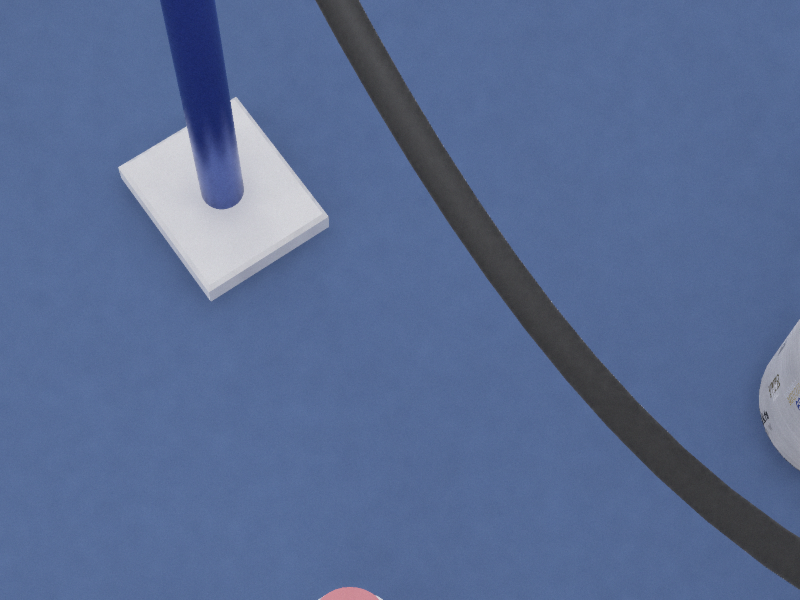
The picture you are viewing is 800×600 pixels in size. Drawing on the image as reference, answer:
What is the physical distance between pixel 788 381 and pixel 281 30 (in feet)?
0.995

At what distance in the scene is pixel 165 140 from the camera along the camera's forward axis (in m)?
0.731

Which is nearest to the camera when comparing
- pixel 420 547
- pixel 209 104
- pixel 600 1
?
pixel 209 104

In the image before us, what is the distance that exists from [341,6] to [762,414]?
34.7 centimetres

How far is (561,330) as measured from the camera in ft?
1.405

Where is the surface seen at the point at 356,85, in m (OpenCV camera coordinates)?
(-0.021, -0.105, 0.761)

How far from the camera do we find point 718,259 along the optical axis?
2.396 feet

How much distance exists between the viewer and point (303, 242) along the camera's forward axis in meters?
0.726

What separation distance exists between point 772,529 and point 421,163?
0.139m

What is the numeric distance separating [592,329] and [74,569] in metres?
0.255

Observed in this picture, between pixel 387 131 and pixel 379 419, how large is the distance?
146mm

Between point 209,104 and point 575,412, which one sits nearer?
point 209,104

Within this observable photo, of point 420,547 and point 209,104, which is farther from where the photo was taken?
point 420,547

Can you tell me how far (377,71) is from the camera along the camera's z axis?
43.1cm

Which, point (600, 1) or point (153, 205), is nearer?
point (153, 205)

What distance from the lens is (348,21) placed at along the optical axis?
1.403ft

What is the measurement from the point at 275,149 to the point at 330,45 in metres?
0.071

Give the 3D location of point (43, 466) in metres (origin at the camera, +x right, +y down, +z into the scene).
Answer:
(-0.157, 0.073, 0.684)

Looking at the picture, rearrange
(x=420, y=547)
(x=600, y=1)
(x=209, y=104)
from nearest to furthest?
1. (x=209, y=104)
2. (x=420, y=547)
3. (x=600, y=1)

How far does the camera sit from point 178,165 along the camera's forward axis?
0.726 m

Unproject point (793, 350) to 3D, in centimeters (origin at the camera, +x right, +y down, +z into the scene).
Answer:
(16.3, 2.1, 64.4)

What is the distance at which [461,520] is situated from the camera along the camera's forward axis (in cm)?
68.0

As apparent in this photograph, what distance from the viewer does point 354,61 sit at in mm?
432
